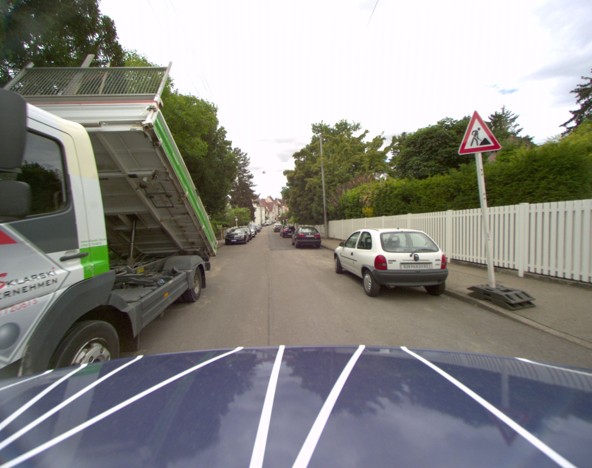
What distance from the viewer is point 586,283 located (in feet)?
15.2

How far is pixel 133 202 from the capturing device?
12.4 feet

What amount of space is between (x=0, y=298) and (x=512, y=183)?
29.4 feet

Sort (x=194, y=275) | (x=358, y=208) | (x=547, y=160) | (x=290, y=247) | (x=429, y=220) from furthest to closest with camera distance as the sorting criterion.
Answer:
(x=290, y=247)
(x=358, y=208)
(x=429, y=220)
(x=547, y=160)
(x=194, y=275)

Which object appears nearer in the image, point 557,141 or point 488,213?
point 488,213

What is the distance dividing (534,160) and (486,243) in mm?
2167

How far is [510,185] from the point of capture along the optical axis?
251 inches

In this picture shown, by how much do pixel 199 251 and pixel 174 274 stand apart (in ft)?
4.54

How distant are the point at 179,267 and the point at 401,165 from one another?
13757 millimetres

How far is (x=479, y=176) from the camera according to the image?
731 centimetres

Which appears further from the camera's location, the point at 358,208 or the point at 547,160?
the point at 358,208

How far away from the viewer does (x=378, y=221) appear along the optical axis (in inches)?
490

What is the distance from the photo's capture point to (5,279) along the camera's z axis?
137 centimetres

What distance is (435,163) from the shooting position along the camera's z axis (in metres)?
12.9

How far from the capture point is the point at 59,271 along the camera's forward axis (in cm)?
176

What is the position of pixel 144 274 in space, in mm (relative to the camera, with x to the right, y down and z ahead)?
(-2862, 758, 4297)

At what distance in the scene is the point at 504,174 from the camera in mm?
6537

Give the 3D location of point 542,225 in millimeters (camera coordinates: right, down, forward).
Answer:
(5125, -178, 5260)

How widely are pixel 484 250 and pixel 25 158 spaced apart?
8769 millimetres

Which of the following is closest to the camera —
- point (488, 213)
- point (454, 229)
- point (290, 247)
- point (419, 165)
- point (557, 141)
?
point (488, 213)

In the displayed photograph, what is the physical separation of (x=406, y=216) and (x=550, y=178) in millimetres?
5126

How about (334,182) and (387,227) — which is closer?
(387,227)

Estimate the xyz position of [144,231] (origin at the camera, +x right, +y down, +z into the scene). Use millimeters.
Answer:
(-3205, -42, 4805)
